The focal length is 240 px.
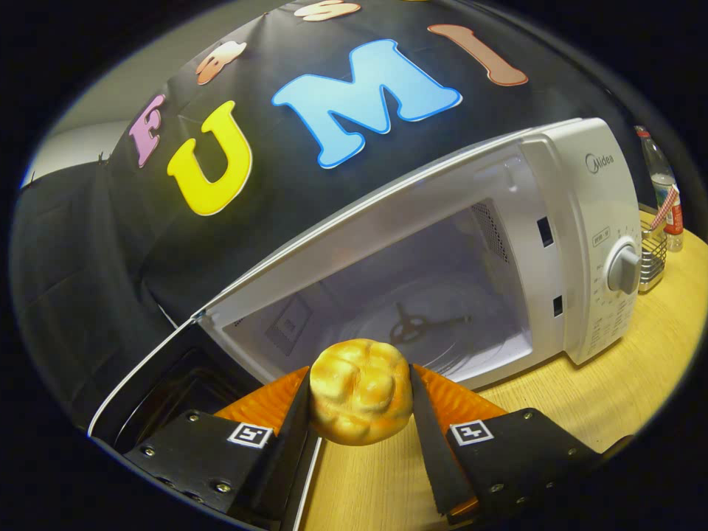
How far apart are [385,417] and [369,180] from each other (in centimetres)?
47.3

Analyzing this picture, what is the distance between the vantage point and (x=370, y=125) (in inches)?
16.49

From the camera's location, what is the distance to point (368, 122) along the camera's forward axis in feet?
1.367

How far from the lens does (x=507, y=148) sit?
104mm

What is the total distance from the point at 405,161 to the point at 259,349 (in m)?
0.453

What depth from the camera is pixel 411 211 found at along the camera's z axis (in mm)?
137

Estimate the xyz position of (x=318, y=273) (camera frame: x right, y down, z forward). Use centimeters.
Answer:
(-2.4, 0.7, 16.4)

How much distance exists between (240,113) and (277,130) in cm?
14.3

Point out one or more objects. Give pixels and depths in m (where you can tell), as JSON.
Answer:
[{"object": "clear bottle", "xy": [664, 184]}, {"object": "glass turntable", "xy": [429, 324]}, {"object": "white microwave", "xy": [577, 243]}, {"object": "golden bread roll", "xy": [361, 389], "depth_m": 0.106}, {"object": "wire basket", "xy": [652, 258]}, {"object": "wooden table", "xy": [628, 383]}]

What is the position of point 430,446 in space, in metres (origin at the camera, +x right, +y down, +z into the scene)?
(0.027, 0.075, 0.060)

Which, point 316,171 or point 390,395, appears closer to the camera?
point 390,395

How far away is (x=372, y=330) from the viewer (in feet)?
1.223

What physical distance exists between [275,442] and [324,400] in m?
0.048

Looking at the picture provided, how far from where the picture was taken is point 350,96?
0.392m

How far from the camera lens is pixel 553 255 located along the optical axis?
12.8 centimetres

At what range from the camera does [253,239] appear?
0.554m

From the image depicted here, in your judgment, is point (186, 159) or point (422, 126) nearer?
point (422, 126)

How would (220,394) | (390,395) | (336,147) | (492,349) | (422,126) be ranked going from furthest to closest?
(336,147) → (422,126) → (492,349) → (220,394) → (390,395)
